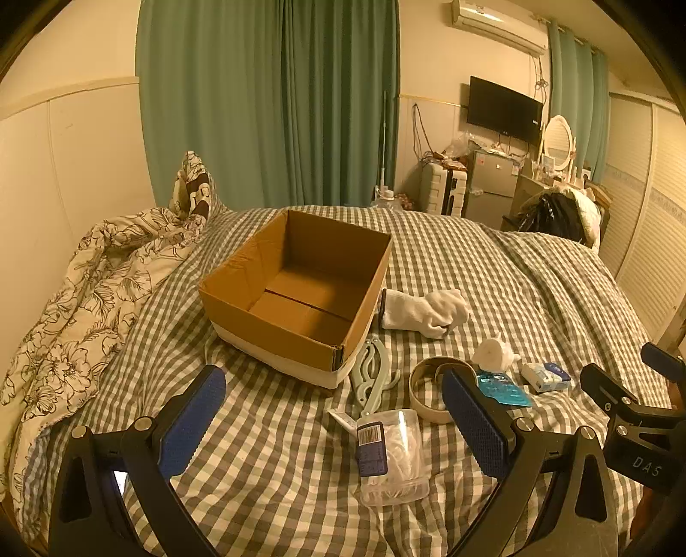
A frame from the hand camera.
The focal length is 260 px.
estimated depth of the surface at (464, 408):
8 centimetres
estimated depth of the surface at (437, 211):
165 centimetres
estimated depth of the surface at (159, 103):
55 centimetres
